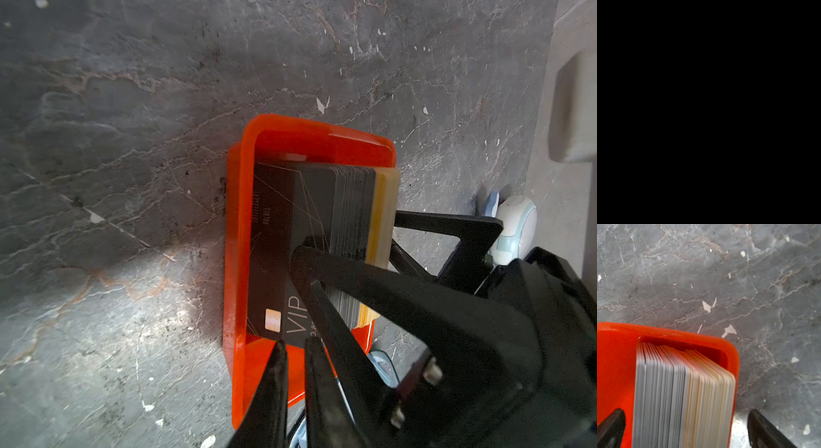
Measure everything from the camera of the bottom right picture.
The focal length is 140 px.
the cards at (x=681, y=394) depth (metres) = 0.07
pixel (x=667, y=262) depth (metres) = 0.11
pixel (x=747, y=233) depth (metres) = 0.10
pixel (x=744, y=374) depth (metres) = 0.11
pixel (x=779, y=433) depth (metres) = 0.08
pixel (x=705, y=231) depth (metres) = 0.11
